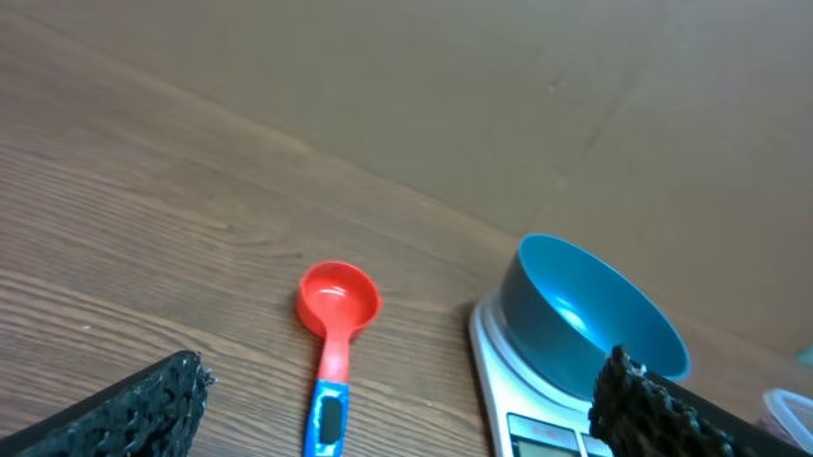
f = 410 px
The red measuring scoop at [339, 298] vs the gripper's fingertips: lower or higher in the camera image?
higher
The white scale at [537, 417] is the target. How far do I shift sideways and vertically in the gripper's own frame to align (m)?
right 0.103 and down 0.203
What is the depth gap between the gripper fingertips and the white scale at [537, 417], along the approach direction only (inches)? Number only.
6.1
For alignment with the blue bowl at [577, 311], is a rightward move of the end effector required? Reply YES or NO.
YES
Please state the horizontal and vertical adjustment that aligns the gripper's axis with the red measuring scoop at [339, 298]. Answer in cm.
left 5.5 and down 12.5
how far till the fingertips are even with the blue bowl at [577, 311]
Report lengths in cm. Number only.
28.5
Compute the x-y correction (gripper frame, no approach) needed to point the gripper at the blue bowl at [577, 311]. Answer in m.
right 0.180 and down 0.199
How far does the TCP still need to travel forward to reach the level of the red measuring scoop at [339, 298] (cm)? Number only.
20.4
